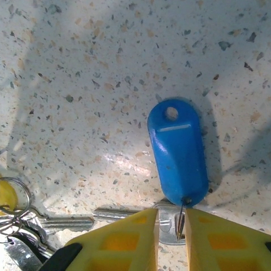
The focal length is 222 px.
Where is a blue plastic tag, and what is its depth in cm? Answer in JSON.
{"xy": [178, 151], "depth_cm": 9.3}
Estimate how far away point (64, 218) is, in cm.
12.3
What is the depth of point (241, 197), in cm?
9.8
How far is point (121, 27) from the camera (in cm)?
8.7
